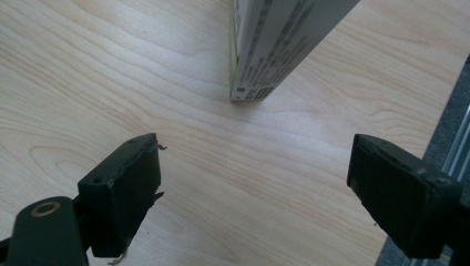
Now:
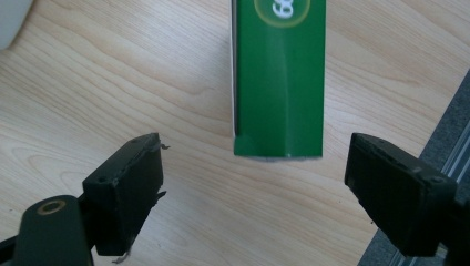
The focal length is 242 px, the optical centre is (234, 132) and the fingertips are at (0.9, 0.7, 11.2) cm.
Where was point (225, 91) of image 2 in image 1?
[223, 52]
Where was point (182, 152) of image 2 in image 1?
[174, 120]
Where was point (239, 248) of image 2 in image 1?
[244, 234]
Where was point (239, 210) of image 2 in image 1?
[243, 187]
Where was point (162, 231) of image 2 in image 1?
[151, 215]
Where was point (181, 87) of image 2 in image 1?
[173, 48]
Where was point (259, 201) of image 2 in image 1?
[266, 176]
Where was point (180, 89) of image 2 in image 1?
[172, 50]
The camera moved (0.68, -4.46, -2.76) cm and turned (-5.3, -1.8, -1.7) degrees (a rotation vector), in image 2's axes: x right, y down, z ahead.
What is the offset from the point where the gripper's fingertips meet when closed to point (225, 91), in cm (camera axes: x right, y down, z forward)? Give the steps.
Match in image 1: (223, 52)
Lens distortion: small
Without the rotation = (223, 52) rotated by (5.3, 1.8, 1.7) degrees = (233, 26)
Disparity in y = 26 - 91 = -65 px
Pixels from centre = 26 - 132 = -106 px
Depth = (focal length * move down - pixels from centre * move ahead) / disparity = (242 * (-4.46) - (-106) * (-2.76)) / (-65) = (-1079.32 - 292.56) / (-65) = -1371.88 / (-65) = 21.1 cm
Right of the camera = (x - centre x) * depth / focal length = (225 - 234) * 21.1 / 242 = -0.8 cm
Down from the camera = (y - centre y) * depth / focal length = (91 - 132) * 21.1 / 242 = -3.6 cm
Offset = (right, down, depth) - fingertips = (-0.8, -3.6, 21.1) - (0.9, 0.7, 11.2) = (-1.7, -4.3, 9.9) cm
If I closed now, would that point be between the fingertips? no
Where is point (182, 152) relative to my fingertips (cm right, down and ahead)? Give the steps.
Match in image 1: (174, 120)
Lens distortion: small
Without the rotation = (174, 120) rotated by (5.3, 1.8, 1.7) degrees = (182, 96)
Disparity in y = 96 - 152 = -56 px
Pixels from centre = 96 - 132 = -36 px
Depth = (focal length * move down - pixels from centre * move ahead) / disparity = (242 * (-4.46) - (-36) * (-2.76)) / (-56) = (-1079.32 - 99.36) / (-56) = -1178.68 / (-56) = 21.0 cm
Right of the camera = (x - centre x) * depth / focal length = (182 - 234) * 21.0 / 242 = -4.5 cm
Down from the camera = (y - centre y) * depth / focal length = (152 - 132) * 21.0 / 242 = 1.7 cm
Offset = (right, down, depth) - fingertips = (-4.5, 1.7, 21.0) - (0.9, 0.7, 11.2) = (-5.4, 1.0, 9.8) cm
If I closed now, would that point be between the fingertips? no
